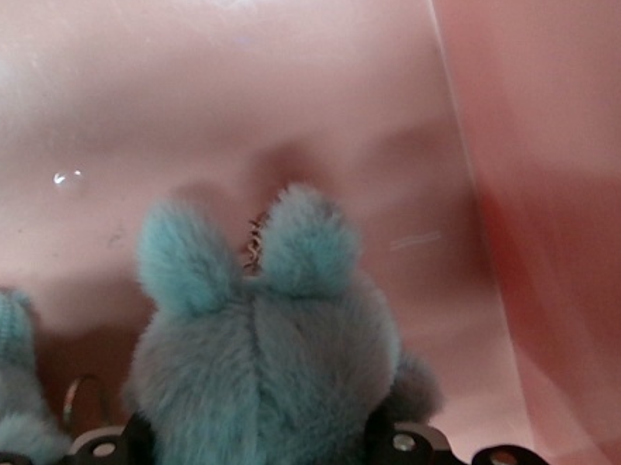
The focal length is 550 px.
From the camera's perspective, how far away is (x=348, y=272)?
13.3 cm

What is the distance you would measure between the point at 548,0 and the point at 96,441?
0.126 metres

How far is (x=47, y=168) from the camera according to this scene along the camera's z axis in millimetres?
150

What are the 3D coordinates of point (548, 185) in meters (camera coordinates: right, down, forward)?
(0.053, -0.011, 0.120)

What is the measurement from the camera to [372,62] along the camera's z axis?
142mm

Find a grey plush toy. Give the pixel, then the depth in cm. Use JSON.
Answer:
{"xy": [258, 379], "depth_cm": 11.5}

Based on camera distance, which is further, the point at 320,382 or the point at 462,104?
the point at 462,104

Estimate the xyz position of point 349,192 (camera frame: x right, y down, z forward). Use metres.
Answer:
(0.011, -0.012, 0.157)

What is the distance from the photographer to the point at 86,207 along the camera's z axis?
15.6cm

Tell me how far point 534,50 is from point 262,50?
6.8 centimetres

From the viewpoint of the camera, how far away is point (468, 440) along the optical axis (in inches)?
7.69

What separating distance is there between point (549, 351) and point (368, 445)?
64 millimetres

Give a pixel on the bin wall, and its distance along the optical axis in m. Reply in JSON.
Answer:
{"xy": [582, 210], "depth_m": 0.112}

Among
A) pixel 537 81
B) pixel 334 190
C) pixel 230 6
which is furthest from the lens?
pixel 334 190

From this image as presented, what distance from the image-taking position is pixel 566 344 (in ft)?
0.466

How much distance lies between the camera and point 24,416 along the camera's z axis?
141mm

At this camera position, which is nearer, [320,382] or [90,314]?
[320,382]

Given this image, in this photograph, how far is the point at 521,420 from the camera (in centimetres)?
19.0

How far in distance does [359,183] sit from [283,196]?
2.9cm
